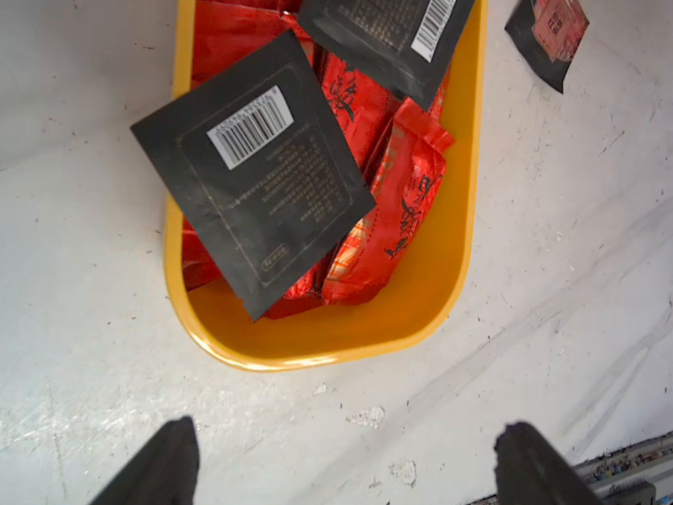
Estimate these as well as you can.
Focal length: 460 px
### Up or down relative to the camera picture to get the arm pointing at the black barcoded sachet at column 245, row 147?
Up.

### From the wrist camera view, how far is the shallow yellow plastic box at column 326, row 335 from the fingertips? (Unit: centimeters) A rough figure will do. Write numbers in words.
Thirteen centimetres.

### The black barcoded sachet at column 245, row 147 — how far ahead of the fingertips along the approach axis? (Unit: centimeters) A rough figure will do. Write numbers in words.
Eleven centimetres.

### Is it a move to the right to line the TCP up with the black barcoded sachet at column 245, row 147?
No.

